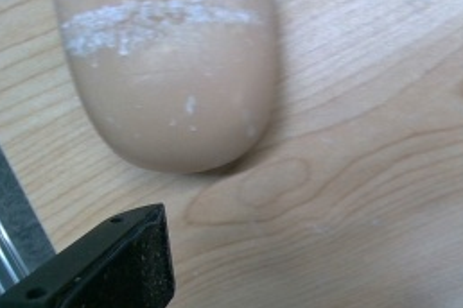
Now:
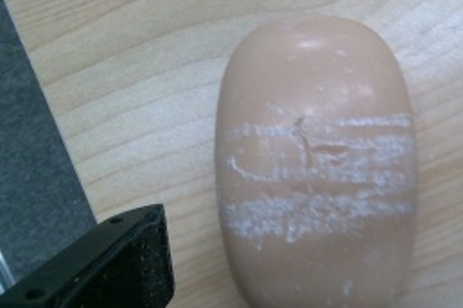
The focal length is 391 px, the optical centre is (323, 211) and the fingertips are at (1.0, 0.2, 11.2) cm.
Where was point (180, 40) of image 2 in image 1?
out of view
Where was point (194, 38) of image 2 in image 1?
out of view
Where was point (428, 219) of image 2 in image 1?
[303, 60]
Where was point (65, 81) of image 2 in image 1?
out of view
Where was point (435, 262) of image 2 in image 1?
[315, 106]
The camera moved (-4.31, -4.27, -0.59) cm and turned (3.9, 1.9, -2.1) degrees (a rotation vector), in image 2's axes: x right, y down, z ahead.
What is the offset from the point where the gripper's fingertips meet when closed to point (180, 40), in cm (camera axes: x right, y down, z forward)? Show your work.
In image 1: out of view, so can't triangulate
Depth by eye: about 12.6 cm
Right of the camera = (x - centre x) * depth / focal length = (180 - 323) * 12.6 / 391 = -4.6 cm
Down from the camera = (y - centre y) * depth / focal length = (40 - 211) * 12.6 / 391 = -5.5 cm
Offset = (right, down, depth) - fingertips = (-4.6, -5.5, 12.6) - (1.0, 0.2, 11.2) = (-5.6, -5.7, 1.4) cm
Is that point where the fingertips would close? no
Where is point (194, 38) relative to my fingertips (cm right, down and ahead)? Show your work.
In image 1: out of view, so can't triangulate
Depth by eye: about 12.5 cm
Right of the camera = (x - centre x) * depth / focal length = (194 - 323) * 12.5 / 391 = -4.1 cm
Down from the camera = (y - centre y) * depth / focal length = (38 - 211) * 12.5 / 391 = -5.5 cm
Offset = (right, down, depth) - fingertips = (-4.1, -5.5, 12.5) - (1.0, 0.2, 11.2) = (-5.1, -5.7, 1.3) cm
Is that point where the fingertips would close? no
